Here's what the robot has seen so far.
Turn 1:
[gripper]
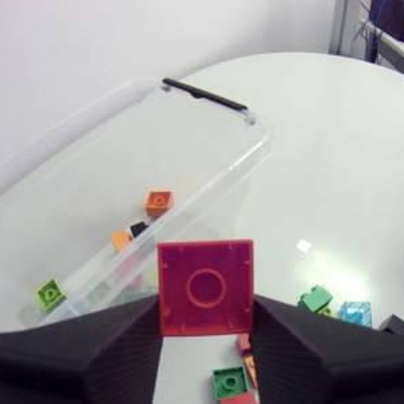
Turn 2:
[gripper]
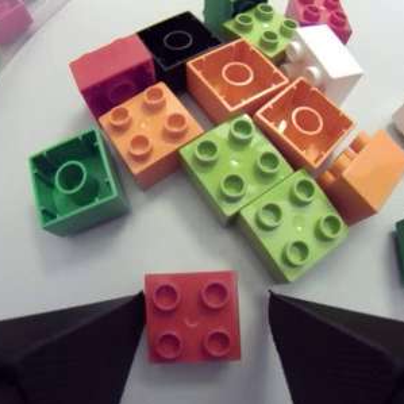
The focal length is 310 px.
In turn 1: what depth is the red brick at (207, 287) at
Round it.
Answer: 10cm
